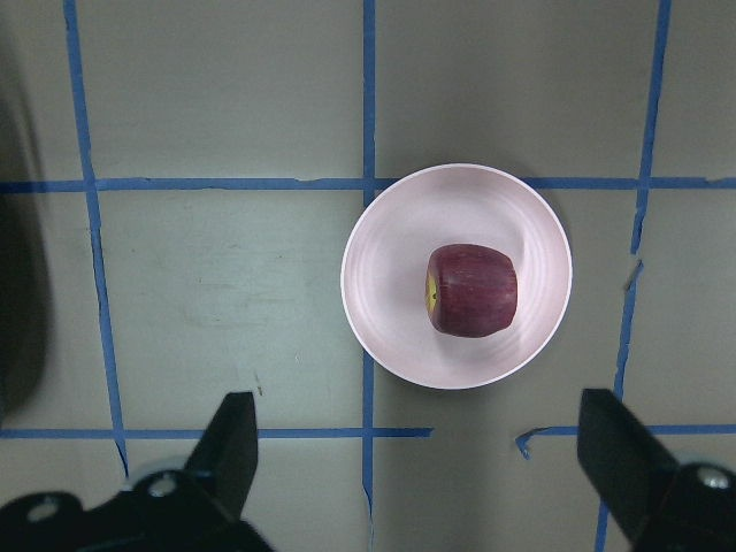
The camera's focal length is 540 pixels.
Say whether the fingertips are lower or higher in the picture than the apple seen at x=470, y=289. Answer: lower
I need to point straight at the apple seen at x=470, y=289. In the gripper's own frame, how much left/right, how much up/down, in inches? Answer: right 2; down 1
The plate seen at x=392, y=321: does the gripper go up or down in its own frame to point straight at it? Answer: down
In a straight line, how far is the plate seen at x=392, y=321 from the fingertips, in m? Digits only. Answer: 0.33
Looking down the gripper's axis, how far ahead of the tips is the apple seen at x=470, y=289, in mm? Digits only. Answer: 246
